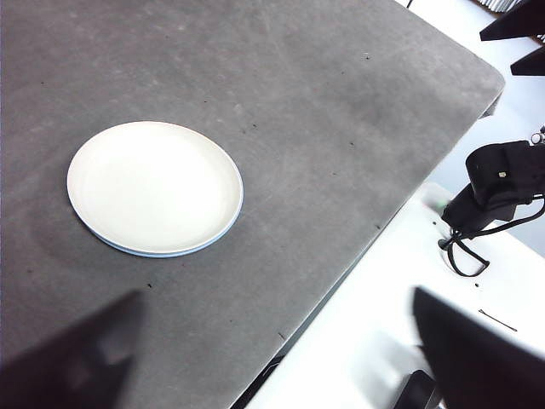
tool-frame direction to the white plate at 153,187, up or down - Down.
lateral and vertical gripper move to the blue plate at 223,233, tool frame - Left 7.0 cm and down 13.1 cm.
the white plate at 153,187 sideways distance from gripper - Left 16.3 cm.
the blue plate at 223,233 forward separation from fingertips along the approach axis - 33.5 cm.
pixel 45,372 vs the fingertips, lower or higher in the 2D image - Lower.
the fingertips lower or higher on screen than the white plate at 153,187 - Lower.
